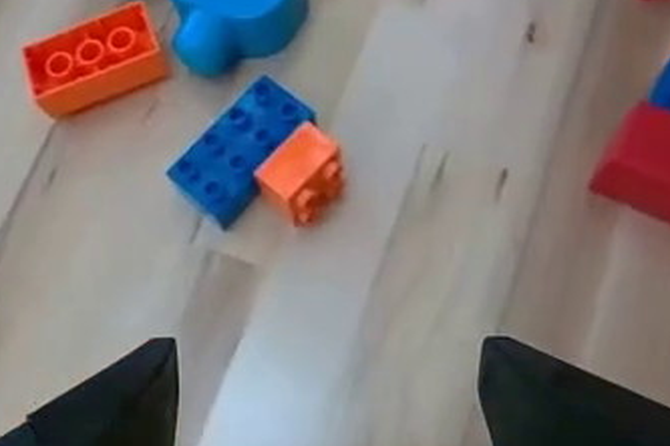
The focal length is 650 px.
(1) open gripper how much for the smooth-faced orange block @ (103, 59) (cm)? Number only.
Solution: 3.9
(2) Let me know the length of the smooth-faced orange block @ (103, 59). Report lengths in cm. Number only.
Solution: 6.4
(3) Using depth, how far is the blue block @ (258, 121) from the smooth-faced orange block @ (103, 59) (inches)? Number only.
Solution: 3.3
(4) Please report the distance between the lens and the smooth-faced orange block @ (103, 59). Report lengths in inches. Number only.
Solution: 12.1
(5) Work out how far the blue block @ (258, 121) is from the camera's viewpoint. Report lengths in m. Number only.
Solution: 0.287
